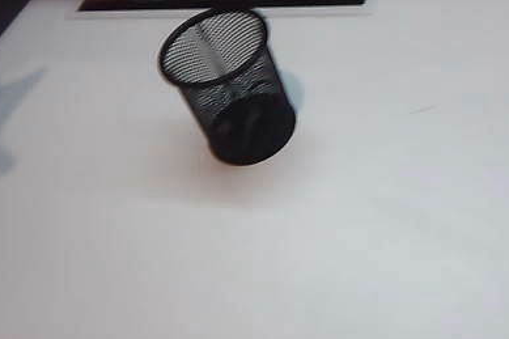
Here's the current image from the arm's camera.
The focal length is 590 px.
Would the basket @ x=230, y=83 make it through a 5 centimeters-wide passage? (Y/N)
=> N.
